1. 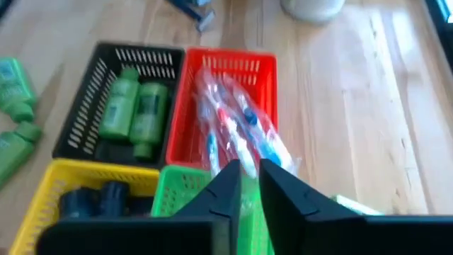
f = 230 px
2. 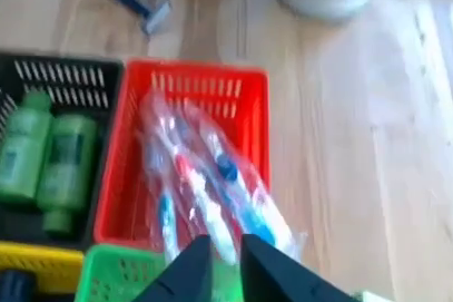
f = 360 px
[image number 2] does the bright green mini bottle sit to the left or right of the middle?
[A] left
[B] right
A
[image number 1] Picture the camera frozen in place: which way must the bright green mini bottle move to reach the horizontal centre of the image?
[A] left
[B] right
B
